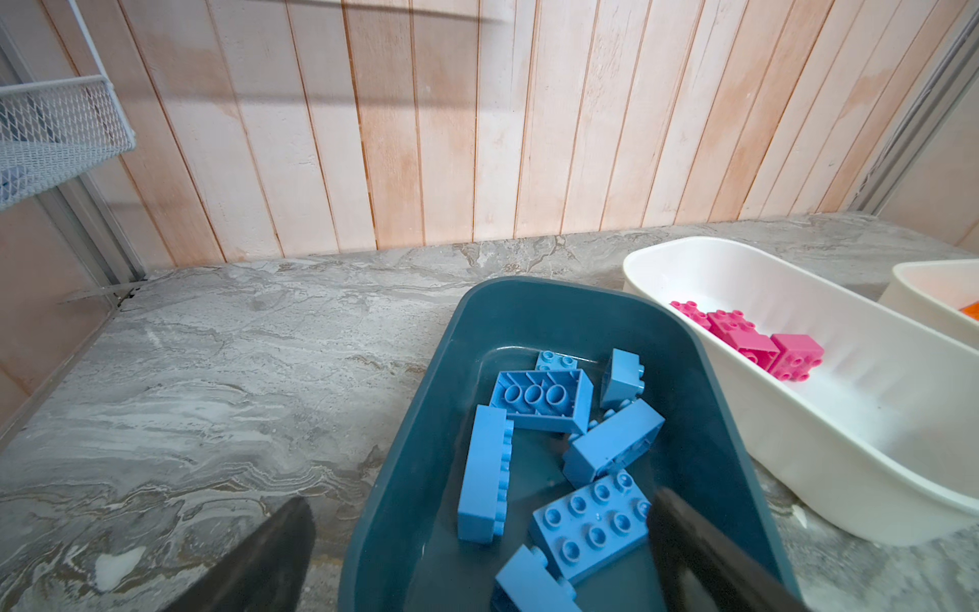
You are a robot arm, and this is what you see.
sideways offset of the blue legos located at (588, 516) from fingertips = 60mm to the right
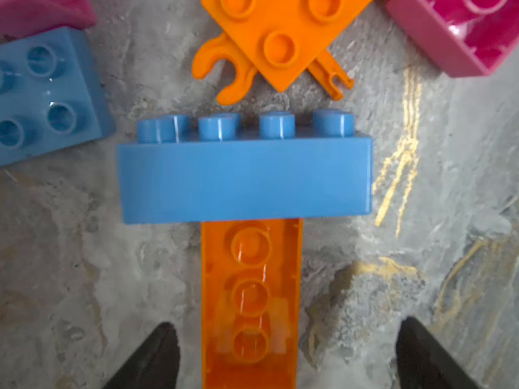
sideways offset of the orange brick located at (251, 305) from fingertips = 11mm to the left
